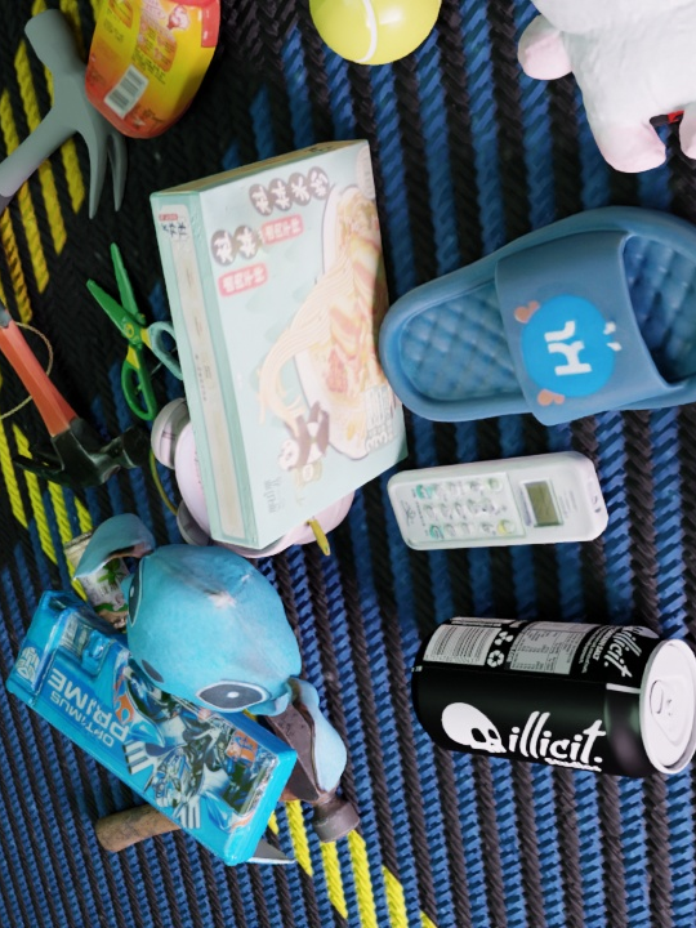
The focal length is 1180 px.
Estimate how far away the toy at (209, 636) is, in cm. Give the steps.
Opposite edges: (73, 574), (345, 749)
Physical size ≈ 21.7 cm
Size in the image = √((345 − 73)² + (749 − 574)²) = 323 px
Depth = focal length × physical size / size in the image = 1180 × 21.7 / 323 = 79.3 cm
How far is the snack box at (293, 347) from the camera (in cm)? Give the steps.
Opposite edges: (224, 172), (286, 545)
Physical size ≈ 21.1 cm
Size in the image = √((286 − 224)² + (545 − 172)²) = 378 px
Depth = focal length × physical size / size in the image = 1180 × 21.1 / 378 = 65.9 cm
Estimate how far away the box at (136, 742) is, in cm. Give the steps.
Opposite edges: (25, 636), (272, 814)
Physical size ≈ 23.2 cm
Size in the image = √((272 − 25)² + (814 − 636)²) = 304 px
Depth = focal length × physical size / size in the image = 1180 × 23.2 / 304 = 90.1 cm
